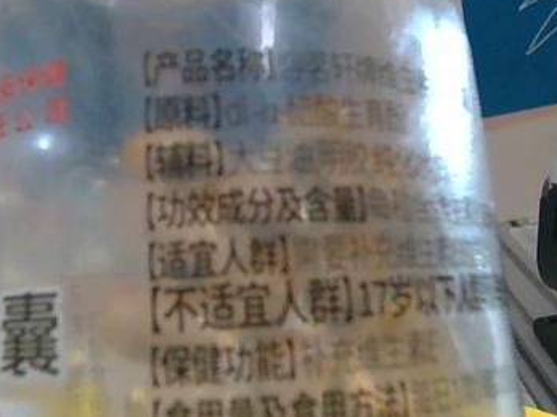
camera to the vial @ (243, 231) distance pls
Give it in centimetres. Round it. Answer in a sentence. In camera coordinates, the vial @ (243, 231) has a depth of 5 cm.
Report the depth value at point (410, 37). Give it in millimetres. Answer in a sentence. Relative to the camera, point (410, 37) sits at a depth of 60 mm.
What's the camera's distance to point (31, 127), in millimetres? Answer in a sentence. The camera sees point (31, 127) at a depth of 52 mm.
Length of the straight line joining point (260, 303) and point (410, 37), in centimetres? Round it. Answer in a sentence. From point (260, 303) to point (410, 37) it is 3 cm.
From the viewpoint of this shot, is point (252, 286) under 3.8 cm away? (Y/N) N.
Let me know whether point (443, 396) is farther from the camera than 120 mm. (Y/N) N.
